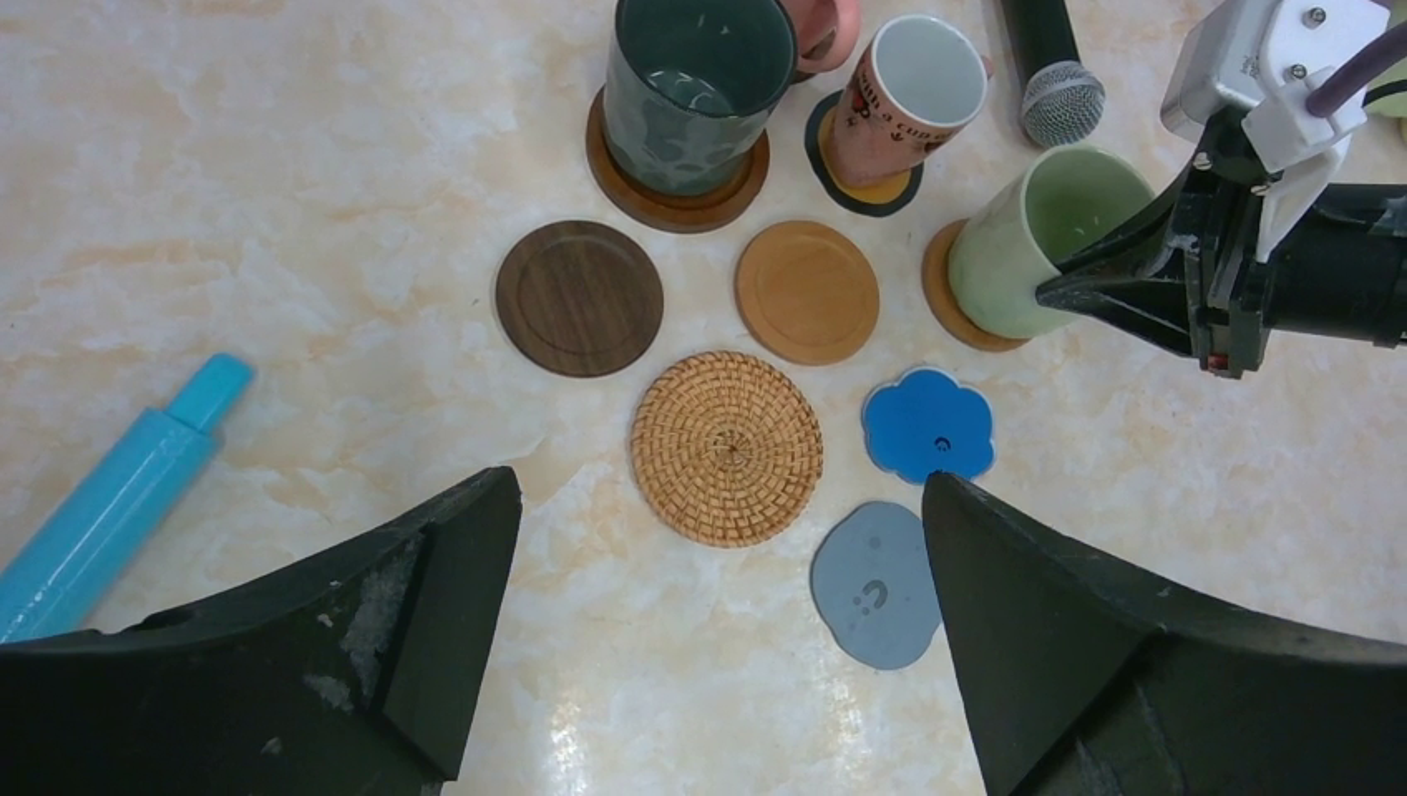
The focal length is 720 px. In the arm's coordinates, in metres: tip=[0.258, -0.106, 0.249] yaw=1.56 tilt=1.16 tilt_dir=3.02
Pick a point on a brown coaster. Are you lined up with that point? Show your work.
Brown coaster: at (725, 431)
Where the gripper would land if lowered straight down: (603, 557)
Error right in the picture ≈ 0.062 m
Error up in the picture ≈ 0.069 m
Picture right, in the arm's axes = (cos(yaw), sin(yaw)) = (cos(1.56), sin(1.56)) = (0.011, 1.000)
Picture up, in the arm's axes = (-sin(yaw), cos(yaw)) = (-1.000, 0.011)
Move = error right × picture right + error up × picture up = 0.062 × (0.011, 1.000) + 0.069 × (-1.000, 0.011) = (-0.068, 0.063) m
New position = tip + move = (0.258, -0.106) + (-0.068, 0.063) = (0.190, -0.043) m
Distance to move = √((-0.068)² + 0.063²) = 0.093 m
Lined up (within 0.02 m)? 0.093 ≥ 0.02, so no
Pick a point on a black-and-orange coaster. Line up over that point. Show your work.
Black-and-orange coaster: at (876, 199)
Where the gripper would land if lowered straight down: (603, 557)
Error right in the picture ≈ 0.161 m
Error up in the picture ≈ 0.226 m
Picture right, in the arm's axes = (cos(yaw), sin(yaw)) = (cos(1.56), sin(1.56)) = (0.011, 1.000)
Picture up, in the arm's axes = (-sin(yaw), cos(yaw)) = (-1.000, 0.011)
Move = error right × picture right + error up × picture up = 0.161 × (0.011, 1.000) + 0.226 × (-1.000, 0.011) = (-0.224, 0.163) m
New position = tip + move = (0.258, -0.106) + (-0.224, 0.163) = (0.034, 0.057) m
Distance to move = √((-0.224)² + 0.163²) = 0.277 m
Lined up to begin with (within 0.02 m)? 0.277 ≥ 0.02, so no
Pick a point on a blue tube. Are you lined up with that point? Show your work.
Blue tube: at (65, 567)
Where the gripper would land if lowered straight down: (603, 557)
Error right in the picture ≈ -0.218 m
Error up in the picture ≈ -0.011 m
Picture right, in the arm's axes = (cos(yaw), sin(yaw)) = (cos(1.56), sin(1.56)) = (0.011, 1.000)
Picture up, in the arm's axes = (-sin(yaw), cos(yaw)) = (-1.000, 0.011)
Move = error right × picture right + error up × picture up = -0.218 × (0.011, 1.000) + (-0.011) × (-1.000, 0.011) = (0.009, -0.218) m
New position = tip + move = (0.258, -0.106) + (0.009, -0.218) = (0.267, -0.324) m
Distance to move = √(0.009² + (-0.218)²) = 0.218 m
Lined up (within 0.02 m)? 0.218 ≥ 0.02, so no
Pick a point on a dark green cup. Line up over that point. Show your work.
Dark green cup: at (701, 67)
Where the gripper would land if lowered straight down: (603, 557)
Error right in the picture ≈ 0.037 m
Error up in the picture ≈ 0.270 m
Picture right, in the arm's axes = (cos(yaw), sin(yaw)) = (cos(1.56), sin(1.56)) = (0.011, 1.000)
Picture up, in the arm's axes = (-sin(yaw), cos(yaw)) = (-1.000, 0.011)
Move = error right × picture right + error up × picture up = 0.037 × (0.011, 1.000) + 0.270 × (-1.000, 0.011) = (-0.270, 0.040) m
New position = tip + move = (0.258, -0.106) + (-0.270, 0.040) = (-0.012, -0.066) m
Distance to move = √((-0.270)² + 0.040²) = 0.273 m
Lined up to begin with (within 0.02 m)? 0.273 ≥ 0.02, so no
